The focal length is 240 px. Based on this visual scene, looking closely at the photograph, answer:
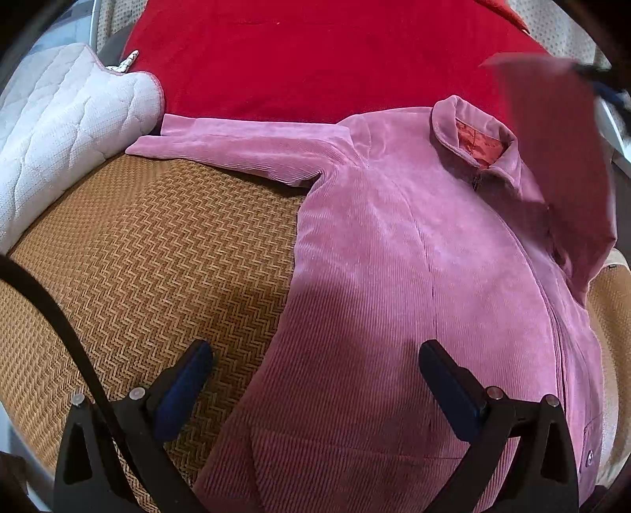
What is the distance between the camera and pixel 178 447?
0.07 metres

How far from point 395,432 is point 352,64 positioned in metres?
0.45

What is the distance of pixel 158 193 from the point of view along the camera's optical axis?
182 mm

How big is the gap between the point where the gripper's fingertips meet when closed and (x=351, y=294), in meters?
0.03

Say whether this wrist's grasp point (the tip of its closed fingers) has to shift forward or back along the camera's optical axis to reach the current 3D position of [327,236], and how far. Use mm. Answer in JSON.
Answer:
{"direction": "forward", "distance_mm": 32}

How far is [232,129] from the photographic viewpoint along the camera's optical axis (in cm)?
27.8

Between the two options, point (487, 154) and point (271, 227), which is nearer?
point (271, 227)

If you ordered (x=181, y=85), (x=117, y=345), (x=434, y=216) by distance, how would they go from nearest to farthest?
1. (x=117, y=345)
2. (x=434, y=216)
3. (x=181, y=85)

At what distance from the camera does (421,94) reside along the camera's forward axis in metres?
0.30

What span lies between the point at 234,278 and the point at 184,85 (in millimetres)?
413

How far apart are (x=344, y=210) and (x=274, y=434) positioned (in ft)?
0.51

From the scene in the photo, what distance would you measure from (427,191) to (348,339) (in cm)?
20.8

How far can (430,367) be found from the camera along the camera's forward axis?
92mm

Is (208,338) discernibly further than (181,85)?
No

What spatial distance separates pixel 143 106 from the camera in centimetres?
25.0

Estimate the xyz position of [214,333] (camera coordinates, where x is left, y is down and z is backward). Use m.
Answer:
(0.053, 0.035, -0.119)

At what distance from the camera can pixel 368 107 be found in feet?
1.06

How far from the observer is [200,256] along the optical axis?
149 millimetres

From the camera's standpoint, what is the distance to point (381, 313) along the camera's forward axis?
0.420ft

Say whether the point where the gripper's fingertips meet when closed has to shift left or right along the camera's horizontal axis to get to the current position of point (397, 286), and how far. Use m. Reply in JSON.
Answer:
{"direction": "right", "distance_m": 0.051}

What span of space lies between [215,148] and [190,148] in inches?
1.56

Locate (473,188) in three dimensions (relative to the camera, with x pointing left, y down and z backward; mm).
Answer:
(-230, -116, -282)

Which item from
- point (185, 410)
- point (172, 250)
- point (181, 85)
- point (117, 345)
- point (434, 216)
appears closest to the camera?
point (185, 410)

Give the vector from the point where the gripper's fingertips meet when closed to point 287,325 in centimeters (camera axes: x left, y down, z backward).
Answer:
(1.3, -0.7, 1.4)

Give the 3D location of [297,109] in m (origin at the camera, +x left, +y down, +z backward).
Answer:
(0.026, -0.259, -0.334)

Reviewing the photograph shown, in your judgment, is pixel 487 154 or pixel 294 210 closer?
pixel 294 210

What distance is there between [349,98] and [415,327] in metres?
0.37
